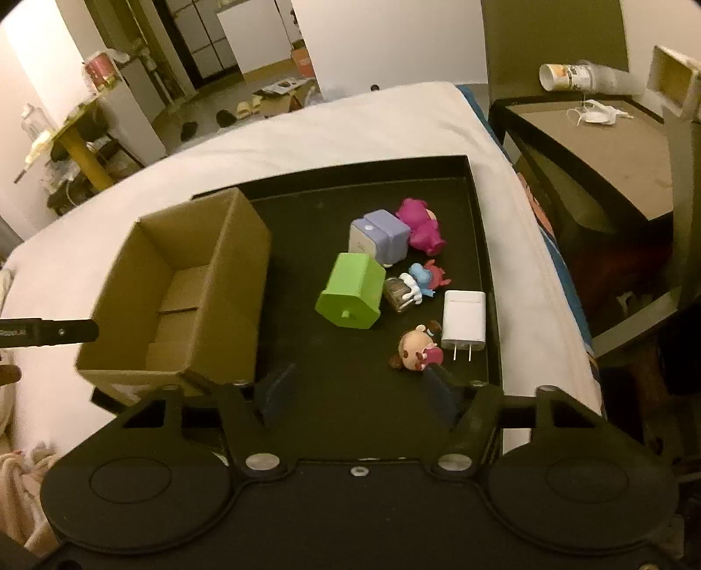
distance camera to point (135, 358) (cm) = 29.9
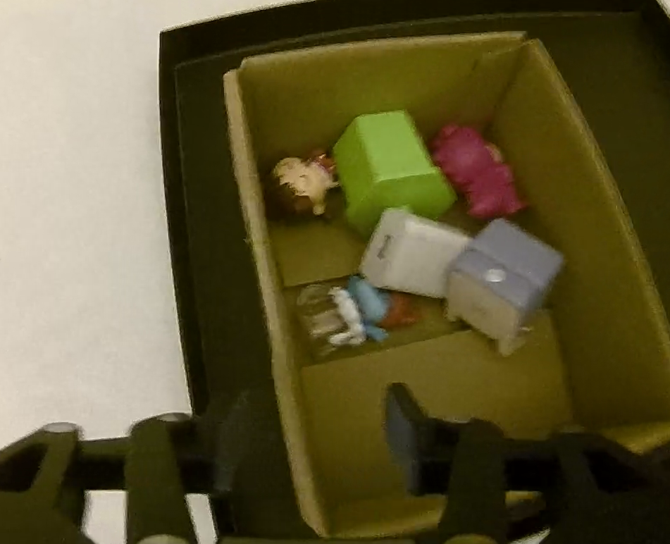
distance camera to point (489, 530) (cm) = 6.3
